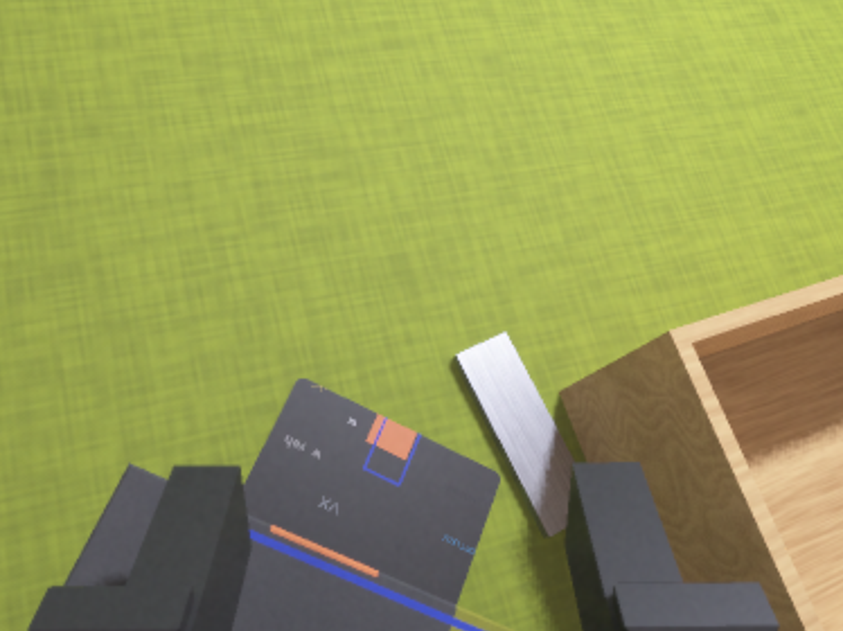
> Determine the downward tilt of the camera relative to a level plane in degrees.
66
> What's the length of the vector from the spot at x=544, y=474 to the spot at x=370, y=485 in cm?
7
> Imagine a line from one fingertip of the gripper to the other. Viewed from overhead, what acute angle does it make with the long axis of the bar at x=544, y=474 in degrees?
63
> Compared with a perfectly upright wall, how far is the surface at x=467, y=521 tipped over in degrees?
90
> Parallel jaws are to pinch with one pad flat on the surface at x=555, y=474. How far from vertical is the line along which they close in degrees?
0
